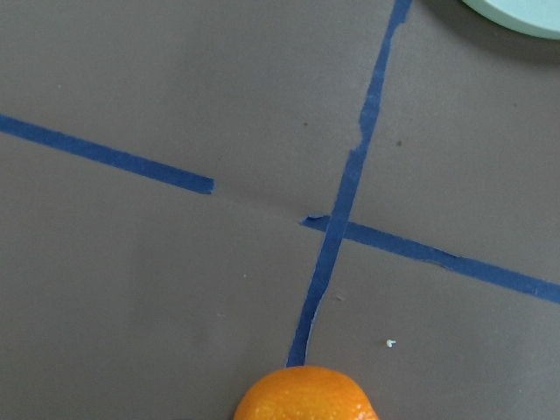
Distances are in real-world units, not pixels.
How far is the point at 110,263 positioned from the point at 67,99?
9.9cm

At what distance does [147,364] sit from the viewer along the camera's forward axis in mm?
211

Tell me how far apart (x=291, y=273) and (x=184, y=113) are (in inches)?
4.33

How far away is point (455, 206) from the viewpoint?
0.226 m

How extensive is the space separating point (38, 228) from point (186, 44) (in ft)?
0.441

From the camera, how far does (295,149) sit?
0.230 m

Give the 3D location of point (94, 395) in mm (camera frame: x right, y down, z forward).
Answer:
(-96, 96, 208)

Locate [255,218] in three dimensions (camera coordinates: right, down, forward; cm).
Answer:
(-1.4, 0.5, 22.4)

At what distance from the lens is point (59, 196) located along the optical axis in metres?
0.225

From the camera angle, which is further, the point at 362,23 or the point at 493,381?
the point at 362,23

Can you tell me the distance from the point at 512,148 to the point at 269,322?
0.555 ft

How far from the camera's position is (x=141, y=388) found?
0.685 ft

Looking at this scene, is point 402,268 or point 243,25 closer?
point 402,268

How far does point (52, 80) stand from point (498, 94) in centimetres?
26.0

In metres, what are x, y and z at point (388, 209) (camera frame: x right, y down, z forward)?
(0.059, 0.000, 0.225)

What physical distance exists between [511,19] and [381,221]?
0.143 meters

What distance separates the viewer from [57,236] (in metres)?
0.221

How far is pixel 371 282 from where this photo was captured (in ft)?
0.717

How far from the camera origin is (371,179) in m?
0.227

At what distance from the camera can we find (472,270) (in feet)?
0.721

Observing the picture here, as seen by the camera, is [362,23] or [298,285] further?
[362,23]
